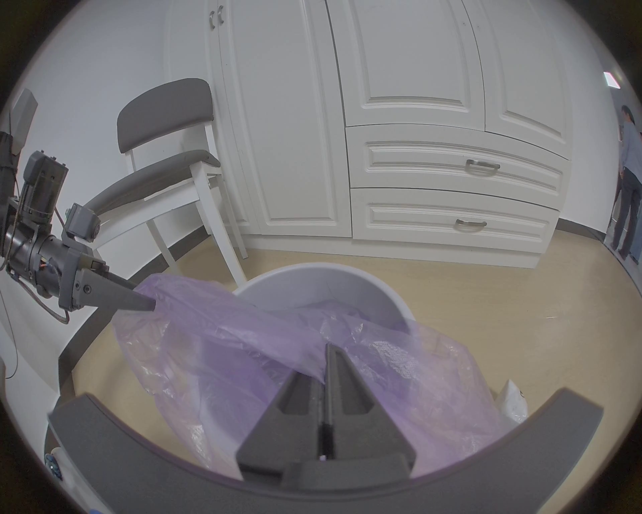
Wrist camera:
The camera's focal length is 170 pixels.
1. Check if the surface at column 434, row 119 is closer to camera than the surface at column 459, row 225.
Yes.
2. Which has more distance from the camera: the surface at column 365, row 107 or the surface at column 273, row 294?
The surface at column 365, row 107.
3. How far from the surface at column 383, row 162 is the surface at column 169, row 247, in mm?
~1158 millimetres.
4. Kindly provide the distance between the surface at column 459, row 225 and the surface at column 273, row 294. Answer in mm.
~582 millimetres.
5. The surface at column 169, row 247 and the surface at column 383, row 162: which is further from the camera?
The surface at column 169, row 247.
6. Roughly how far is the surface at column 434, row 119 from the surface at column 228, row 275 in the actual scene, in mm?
~889 millimetres.
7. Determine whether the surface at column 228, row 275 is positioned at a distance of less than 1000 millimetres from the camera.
Yes.
